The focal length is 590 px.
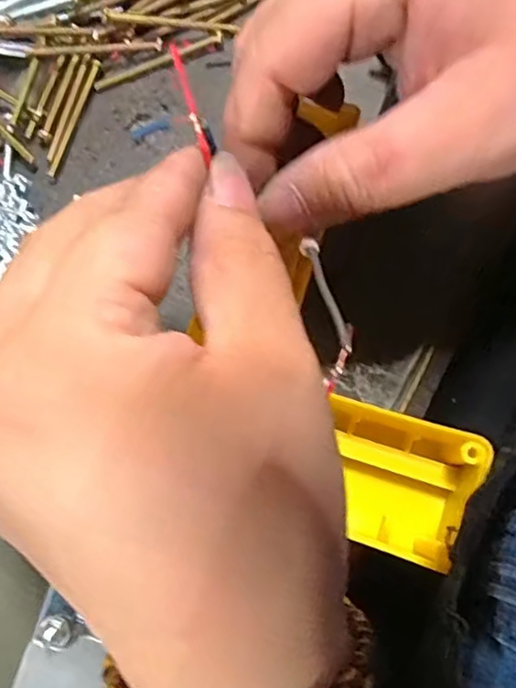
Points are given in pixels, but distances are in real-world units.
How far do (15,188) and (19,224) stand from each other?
1.6 centimetres

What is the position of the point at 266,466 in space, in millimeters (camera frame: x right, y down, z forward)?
(1, 21, 103)

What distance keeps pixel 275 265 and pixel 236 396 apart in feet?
0.124

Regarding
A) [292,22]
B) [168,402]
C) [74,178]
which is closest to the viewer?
[168,402]

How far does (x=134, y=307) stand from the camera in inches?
4.14

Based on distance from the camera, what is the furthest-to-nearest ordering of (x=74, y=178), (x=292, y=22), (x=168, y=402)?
(x=74, y=178) → (x=292, y=22) → (x=168, y=402)

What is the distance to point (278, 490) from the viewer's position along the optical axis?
0.338 feet

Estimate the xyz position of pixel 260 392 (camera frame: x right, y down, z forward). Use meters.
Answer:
(0.000, 0.009, 0.110)

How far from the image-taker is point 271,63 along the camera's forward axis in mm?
144

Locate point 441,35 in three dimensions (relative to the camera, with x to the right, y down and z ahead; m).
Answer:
(0.041, -0.070, 0.140)

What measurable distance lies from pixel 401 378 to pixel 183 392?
13.4cm

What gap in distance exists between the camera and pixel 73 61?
24.5cm

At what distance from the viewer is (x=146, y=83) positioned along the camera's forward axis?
246mm

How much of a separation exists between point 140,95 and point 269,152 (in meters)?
0.112

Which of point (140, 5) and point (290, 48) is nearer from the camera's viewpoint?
point (290, 48)

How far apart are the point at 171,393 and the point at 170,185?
2.10 inches

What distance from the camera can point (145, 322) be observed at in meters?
0.106

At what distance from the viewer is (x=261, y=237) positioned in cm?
13.6

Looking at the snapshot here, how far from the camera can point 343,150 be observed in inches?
6.07

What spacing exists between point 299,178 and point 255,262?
0.041 meters

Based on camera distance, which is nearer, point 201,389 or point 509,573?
point 201,389

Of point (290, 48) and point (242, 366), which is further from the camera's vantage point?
point (290, 48)

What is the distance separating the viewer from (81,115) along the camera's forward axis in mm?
243
